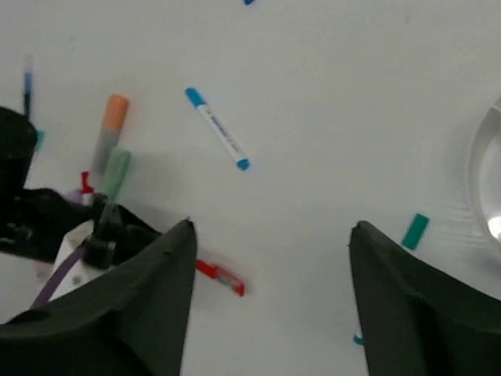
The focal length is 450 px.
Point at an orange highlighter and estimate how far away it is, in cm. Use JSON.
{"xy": [118, 104], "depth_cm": 55.3}
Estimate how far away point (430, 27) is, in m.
0.404
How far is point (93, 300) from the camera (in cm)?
8.3
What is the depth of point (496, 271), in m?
0.349
